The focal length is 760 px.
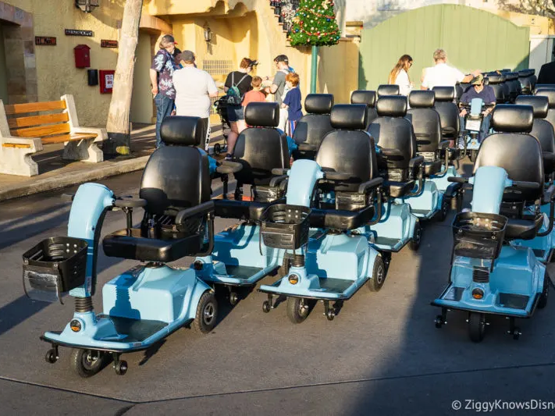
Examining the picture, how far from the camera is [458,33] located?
20.5 meters

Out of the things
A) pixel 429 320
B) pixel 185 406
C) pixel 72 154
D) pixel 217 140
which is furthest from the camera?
pixel 217 140

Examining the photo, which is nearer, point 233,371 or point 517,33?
point 233,371

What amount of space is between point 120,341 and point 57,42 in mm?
10218

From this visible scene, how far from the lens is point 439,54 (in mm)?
11473

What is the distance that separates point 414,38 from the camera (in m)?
20.7

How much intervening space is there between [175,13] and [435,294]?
439 inches

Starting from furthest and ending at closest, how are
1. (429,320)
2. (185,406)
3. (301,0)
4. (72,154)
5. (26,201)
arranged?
1. (301,0)
2. (72,154)
3. (26,201)
4. (429,320)
5. (185,406)

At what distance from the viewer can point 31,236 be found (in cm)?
747

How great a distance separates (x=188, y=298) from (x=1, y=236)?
3.32 metres

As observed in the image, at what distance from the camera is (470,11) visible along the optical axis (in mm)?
20289

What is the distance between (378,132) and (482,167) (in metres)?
2.66

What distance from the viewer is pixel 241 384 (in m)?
4.30

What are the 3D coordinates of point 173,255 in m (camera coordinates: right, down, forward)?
(-0.66, 0.30, 4.83)

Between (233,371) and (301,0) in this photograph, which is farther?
(301,0)

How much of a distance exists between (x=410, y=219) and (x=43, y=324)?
3482mm

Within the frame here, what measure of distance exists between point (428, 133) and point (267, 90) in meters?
3.78

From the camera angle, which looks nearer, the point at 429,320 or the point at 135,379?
the point at 135,379

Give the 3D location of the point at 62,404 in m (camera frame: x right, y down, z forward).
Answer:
(-1.14, 1.04, 4.04)

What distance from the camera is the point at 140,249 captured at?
4822 millimetres

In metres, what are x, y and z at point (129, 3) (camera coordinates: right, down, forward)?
(-2.25, -3.10, 11.55)

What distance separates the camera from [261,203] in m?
6.31

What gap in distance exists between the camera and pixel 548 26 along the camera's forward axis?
87.6ft
